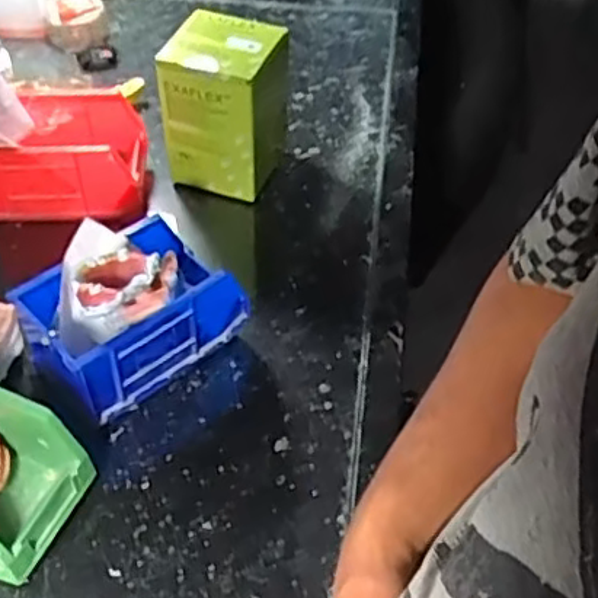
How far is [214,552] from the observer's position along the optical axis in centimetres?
57.8

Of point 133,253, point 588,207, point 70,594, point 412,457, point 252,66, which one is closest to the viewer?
point 588,207

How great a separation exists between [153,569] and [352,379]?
0.23 meters

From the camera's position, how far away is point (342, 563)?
416mm

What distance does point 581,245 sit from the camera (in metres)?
0.41

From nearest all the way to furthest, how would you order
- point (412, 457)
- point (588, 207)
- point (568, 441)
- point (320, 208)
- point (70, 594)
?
point (568, 441), point (588, 207), point (412, 457), point (70, 594), point (320, 208)

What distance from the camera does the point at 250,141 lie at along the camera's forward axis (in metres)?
0.77

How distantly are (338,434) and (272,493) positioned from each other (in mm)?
75

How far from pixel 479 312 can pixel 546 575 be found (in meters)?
0.25

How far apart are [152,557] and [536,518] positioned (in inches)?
15.46

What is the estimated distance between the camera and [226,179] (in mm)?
807

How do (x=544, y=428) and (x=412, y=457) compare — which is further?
(x=412, y=457)

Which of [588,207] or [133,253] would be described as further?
[133,253]

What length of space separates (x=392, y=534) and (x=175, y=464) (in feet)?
0.82

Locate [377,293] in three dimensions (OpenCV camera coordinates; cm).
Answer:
(7.1, -0.4, 75.3)

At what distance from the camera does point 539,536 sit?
9.59 inches

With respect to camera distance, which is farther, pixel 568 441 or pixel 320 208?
pixel 320 208

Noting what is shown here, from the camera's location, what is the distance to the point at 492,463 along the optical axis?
43.8 centimetres

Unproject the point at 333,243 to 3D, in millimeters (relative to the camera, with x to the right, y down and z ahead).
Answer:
(33, -52, 793)

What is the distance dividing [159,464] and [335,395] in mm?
158

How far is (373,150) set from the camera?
89.0 cm

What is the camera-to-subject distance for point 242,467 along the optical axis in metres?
0.63

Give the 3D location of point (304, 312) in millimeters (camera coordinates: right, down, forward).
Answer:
(5, 13, 734)
